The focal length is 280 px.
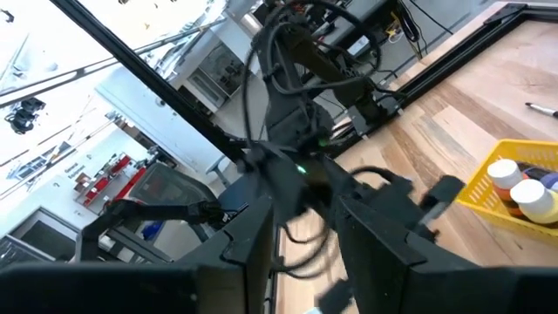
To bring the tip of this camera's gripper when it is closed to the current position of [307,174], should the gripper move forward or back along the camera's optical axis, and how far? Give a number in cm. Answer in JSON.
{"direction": "forward", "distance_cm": 14.7}

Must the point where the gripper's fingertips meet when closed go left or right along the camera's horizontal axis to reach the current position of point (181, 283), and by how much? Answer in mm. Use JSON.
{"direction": "left", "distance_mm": 22}

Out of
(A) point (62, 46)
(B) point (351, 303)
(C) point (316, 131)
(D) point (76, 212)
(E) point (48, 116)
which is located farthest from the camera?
(D) point (76, 212)

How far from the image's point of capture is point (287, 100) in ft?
1.144

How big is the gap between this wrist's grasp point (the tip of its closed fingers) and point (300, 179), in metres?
0.127

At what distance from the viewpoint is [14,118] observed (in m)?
4.209

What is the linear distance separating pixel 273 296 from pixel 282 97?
437 mm

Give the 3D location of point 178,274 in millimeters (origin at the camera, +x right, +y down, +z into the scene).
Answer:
(-13, 15, 35)

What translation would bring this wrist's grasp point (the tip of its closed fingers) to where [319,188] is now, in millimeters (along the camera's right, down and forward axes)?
(28, 11, 161)

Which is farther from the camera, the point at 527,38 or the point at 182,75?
the point at 182,75

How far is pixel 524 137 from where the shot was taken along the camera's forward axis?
1.401 feet

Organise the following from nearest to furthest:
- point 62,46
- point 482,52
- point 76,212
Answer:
point 482,52 < point 62,46 < point 76,212

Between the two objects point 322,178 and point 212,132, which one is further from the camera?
point 212,132

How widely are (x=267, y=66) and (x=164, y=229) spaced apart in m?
3.735

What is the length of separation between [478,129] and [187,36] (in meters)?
5.111

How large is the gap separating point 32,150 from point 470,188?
235.60 inches

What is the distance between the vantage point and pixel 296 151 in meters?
0.297

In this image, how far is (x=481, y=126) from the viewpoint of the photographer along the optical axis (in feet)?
1.638

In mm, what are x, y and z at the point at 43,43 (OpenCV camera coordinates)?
(-2881, -1403, 3420)

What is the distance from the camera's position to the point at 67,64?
3619 mm

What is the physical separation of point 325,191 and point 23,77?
14.912ft

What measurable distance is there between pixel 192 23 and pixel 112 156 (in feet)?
9.046

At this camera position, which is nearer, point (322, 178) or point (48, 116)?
point (322, 178)

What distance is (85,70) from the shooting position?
341.8 cm

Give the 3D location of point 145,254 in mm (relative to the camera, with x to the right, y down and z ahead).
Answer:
(-1491, 1070, 3127)

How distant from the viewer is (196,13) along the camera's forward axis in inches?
184.17

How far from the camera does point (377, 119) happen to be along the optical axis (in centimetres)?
73.3
